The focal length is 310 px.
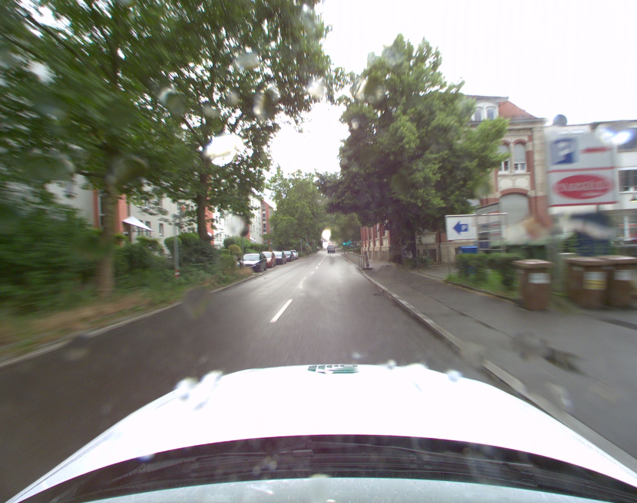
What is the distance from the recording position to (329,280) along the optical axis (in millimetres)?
15512

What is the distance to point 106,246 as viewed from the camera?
8.92 meters

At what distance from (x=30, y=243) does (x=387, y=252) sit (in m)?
20.5

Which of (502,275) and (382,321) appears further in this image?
(502,275)

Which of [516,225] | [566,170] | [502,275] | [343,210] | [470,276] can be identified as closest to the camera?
[566,170]

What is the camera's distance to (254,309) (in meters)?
8.29

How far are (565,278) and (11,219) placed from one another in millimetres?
12060

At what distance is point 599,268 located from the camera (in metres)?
6.23

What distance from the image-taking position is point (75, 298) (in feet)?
26.2

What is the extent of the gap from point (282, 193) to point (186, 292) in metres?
47.7

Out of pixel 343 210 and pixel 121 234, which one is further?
pixel 121 234

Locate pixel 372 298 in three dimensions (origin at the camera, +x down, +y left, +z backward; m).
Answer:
(1.46, -1.72, -9.53)

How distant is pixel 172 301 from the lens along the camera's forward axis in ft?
31.8

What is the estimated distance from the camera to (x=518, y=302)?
6788mm

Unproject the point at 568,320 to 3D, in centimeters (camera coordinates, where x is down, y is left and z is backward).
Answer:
(125, -458, -544)

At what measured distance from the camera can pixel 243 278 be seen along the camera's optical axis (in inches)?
654

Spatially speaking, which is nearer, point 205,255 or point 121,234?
point 205,255

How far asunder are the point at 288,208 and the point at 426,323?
166 ft

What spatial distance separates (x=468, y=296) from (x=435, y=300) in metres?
0.97

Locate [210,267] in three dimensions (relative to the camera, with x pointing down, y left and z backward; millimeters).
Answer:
(746, 5090, -14739)

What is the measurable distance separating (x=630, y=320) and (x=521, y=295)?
5.93 feet

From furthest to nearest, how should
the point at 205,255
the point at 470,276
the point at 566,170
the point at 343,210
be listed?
the point at 343,210 > the point at 205,255 > the point at 470,276 > the point at 566,170

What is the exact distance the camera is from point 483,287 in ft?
29.2
